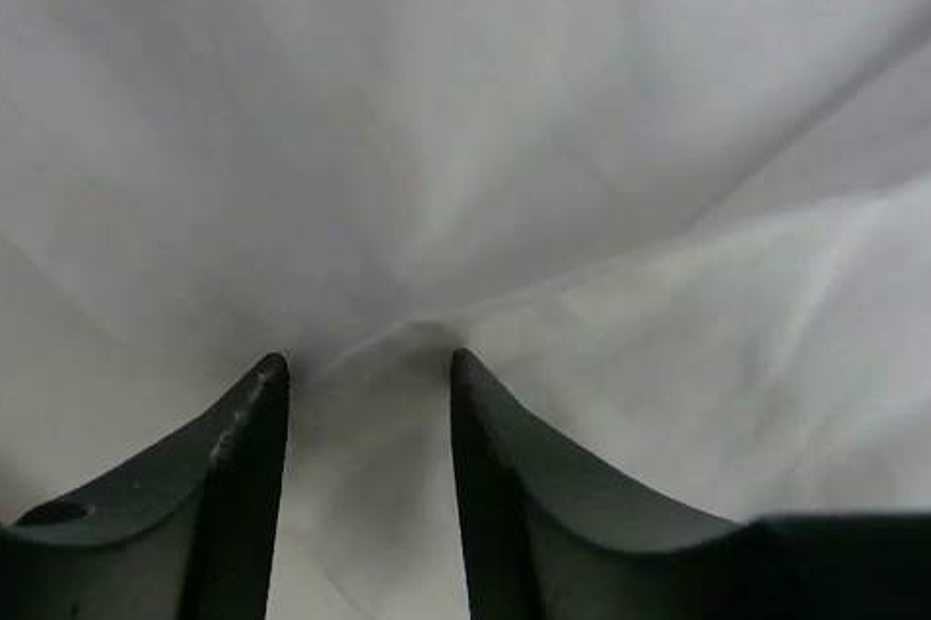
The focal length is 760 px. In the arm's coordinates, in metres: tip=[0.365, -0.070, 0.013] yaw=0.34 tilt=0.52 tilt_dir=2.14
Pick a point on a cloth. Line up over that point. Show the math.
Cloth: at (133, 100)
Where the gripper would land: (364, 357)
Gap right in the image ~ -0.041 m
Gap up in the image ~ 0.052 m
Image right, in the arm's axes = (cos(yaw), sin(yaw)) = (cos(0.34), sin(0.34)) = (0.943, 0.333)
Image up, in the arm's axes = (-sin(yaw), cos(yaw)) = (-0.333, 0.943)
Move = gap right * image right + gap up * image up = -0.041 * (0.943, 0.333) + 0.052 * (-0.333, 0.943) = (-0.056, 0.035) m
Target = tip + move = (0.365, -0.070) + (-0.056, 0.035) = (0.309, -0.035) m
Distance to move = sqrt((-0.056)**2 + 0.035**2) = 0.066 m
Lined up to begin with (within 0.02 m)? 0.066 >= 0.02, so no
